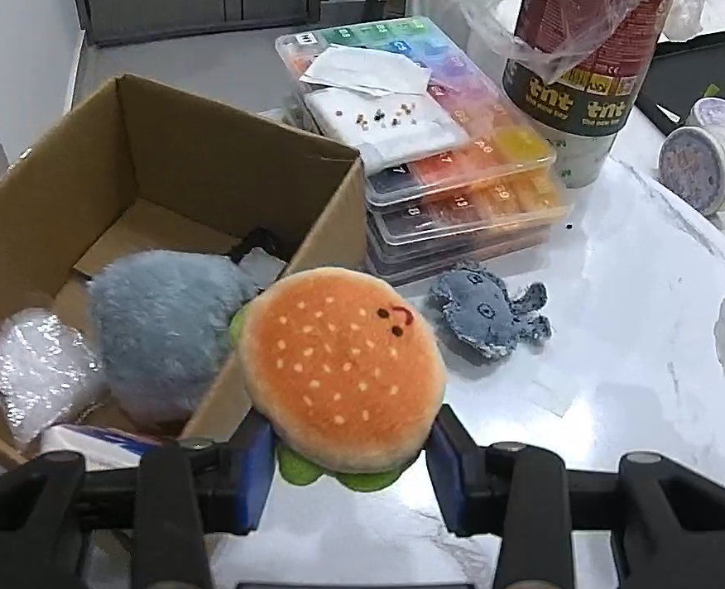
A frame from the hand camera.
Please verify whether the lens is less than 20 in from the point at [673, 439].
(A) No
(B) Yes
B
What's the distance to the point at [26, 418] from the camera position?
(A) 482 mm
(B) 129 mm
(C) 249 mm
C
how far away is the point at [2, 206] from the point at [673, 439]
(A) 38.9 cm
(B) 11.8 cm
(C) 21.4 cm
A
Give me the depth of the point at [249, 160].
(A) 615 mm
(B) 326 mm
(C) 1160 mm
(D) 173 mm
B
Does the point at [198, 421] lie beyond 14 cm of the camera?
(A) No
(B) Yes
B
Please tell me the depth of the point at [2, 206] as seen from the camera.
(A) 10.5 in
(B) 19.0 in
A
